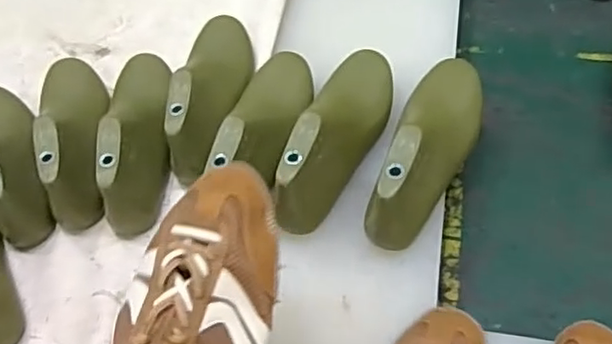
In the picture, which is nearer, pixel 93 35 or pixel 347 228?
pixel 347 228

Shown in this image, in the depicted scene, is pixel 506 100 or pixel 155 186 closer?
pixel 155 186

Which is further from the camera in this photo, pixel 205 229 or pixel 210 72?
pixel 210 72

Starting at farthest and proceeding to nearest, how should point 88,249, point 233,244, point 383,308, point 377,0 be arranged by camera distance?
point 377,0 > point 88,249 > point 383,308 > point 233,244

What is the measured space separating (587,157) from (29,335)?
0.614 metres

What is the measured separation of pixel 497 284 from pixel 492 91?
10.15 inches

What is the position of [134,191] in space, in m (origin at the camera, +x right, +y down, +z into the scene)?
(-0.176, 0.020, 0.626)

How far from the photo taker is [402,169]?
55.2cm

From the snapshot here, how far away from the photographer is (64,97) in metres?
0.735

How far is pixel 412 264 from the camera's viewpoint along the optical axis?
0.583 metres

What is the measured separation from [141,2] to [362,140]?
439 millimetres

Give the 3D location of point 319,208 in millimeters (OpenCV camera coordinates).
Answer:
(13, 37, 616)

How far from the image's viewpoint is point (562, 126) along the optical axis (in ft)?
2.327

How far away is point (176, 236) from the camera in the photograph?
1.416 ft

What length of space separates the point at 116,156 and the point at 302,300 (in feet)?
0.760

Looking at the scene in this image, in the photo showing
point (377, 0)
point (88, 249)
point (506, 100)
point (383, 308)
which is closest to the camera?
point (383, 308)

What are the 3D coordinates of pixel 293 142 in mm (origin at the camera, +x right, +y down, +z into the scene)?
(-12, -28, 584)

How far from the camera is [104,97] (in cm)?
74.0

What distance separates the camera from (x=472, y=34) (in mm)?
834

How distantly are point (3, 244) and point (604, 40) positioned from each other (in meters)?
0.774

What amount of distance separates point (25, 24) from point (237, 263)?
0.639 metres

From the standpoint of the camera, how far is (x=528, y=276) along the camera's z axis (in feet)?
1.993

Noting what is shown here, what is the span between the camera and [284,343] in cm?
54.5
